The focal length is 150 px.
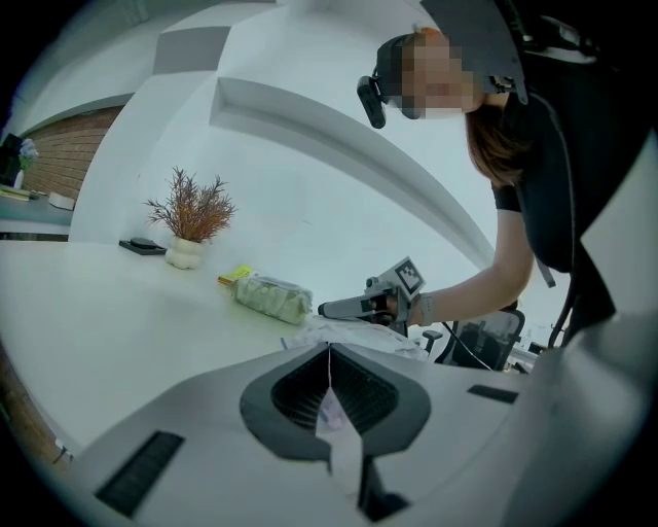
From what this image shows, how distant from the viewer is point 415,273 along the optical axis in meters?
0.259

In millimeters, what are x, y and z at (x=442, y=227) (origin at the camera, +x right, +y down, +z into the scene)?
(745, -244, 875)

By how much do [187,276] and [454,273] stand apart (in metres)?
1.418

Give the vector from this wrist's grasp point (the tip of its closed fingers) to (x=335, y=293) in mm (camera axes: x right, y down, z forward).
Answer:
(21, 72, 558)

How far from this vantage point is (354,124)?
1.640 feet

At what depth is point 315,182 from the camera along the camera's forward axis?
610 mm

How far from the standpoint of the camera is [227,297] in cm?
29.5

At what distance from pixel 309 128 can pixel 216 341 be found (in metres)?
0.839

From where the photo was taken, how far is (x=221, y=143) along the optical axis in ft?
1.554

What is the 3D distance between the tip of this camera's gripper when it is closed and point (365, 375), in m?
0.045

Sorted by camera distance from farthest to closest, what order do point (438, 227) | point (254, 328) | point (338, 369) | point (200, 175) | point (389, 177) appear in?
1. point (438, 227)
2. point (389, 177)
3. point (200, 175)
4. point (254, 328)
5. point (338, 369)

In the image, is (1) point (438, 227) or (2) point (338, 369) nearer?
(2) point (338, 369)

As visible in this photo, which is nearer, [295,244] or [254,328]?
[254,328]

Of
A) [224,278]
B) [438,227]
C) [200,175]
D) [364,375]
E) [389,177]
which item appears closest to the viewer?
[364,375]

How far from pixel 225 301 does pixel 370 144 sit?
79.4 centimetres

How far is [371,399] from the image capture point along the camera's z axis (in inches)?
2.43

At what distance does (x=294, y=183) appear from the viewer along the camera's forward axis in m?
0.584

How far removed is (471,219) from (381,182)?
67.2 centimetres

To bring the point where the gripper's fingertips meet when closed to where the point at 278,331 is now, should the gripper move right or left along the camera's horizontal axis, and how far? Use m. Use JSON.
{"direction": "left", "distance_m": 0.092}

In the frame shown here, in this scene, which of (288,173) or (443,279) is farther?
(443,279)

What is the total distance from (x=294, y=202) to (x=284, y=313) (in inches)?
18.48

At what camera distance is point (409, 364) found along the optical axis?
68mm

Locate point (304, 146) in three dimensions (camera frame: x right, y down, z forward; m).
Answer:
(-0.106, -0.521, 0.582)

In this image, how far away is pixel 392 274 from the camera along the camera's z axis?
0.830ft

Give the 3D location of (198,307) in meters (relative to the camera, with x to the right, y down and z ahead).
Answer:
(-0.212, 0.069, 0.206)

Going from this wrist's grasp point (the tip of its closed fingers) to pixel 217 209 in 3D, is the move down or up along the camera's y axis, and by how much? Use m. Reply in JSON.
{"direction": "up", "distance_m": 0.221}

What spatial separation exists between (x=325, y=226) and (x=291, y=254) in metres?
0.181
